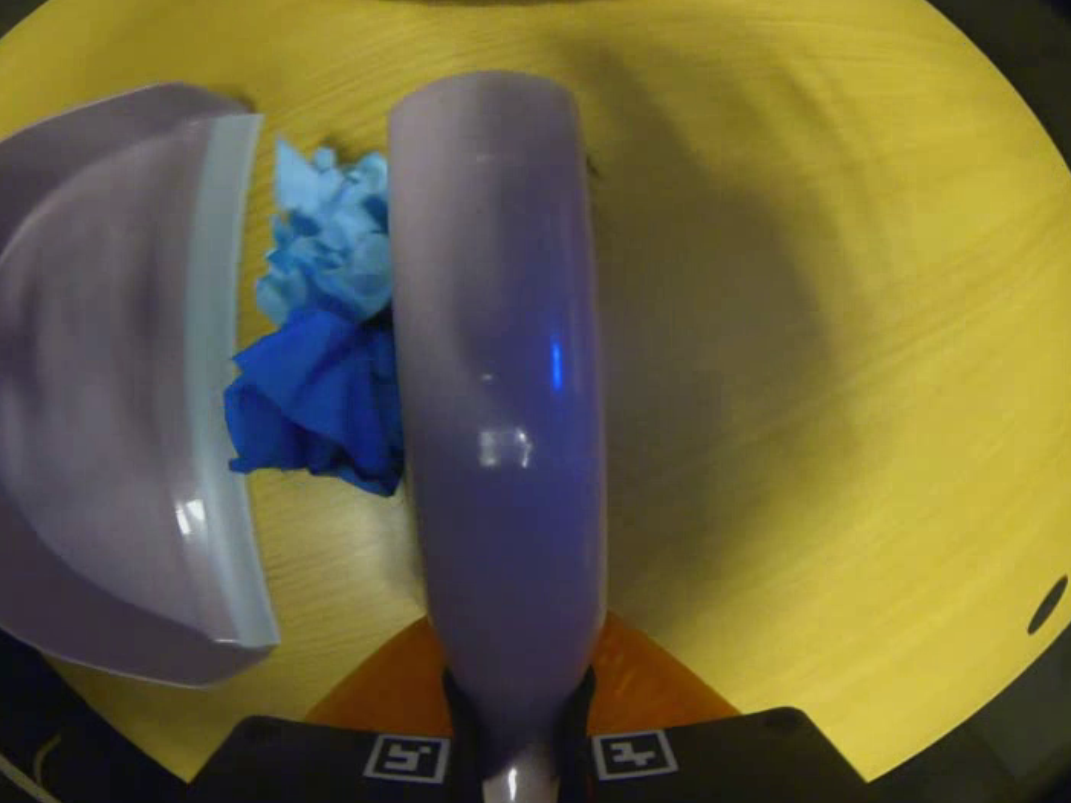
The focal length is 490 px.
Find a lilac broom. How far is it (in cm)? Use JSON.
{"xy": [501, 367], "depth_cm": 8.7}
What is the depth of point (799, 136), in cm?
12.6
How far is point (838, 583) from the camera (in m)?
0.15
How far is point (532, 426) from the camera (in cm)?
8.8
